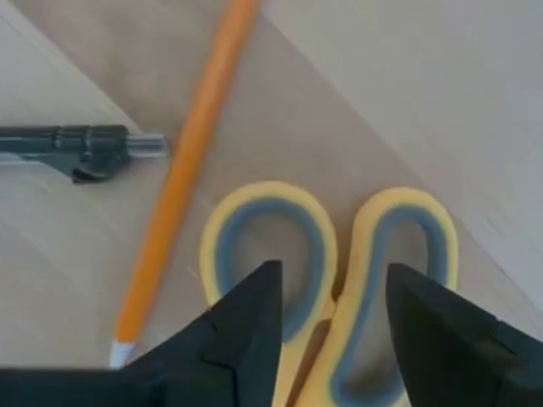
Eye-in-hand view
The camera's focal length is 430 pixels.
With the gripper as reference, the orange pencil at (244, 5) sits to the left.
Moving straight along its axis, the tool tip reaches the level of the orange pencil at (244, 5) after 3 cm.
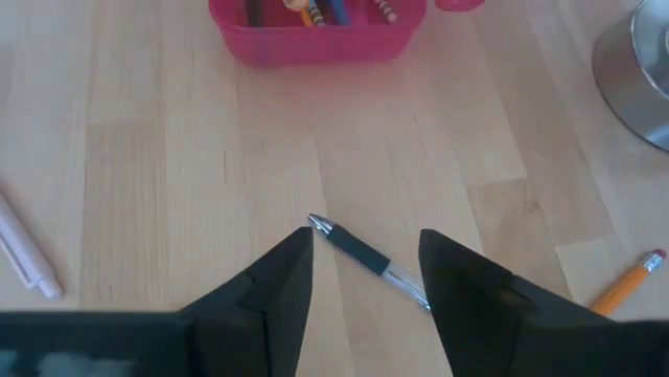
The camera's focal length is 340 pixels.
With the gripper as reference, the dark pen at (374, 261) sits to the right.
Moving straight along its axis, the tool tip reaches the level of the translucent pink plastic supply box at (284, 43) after 14 cm.
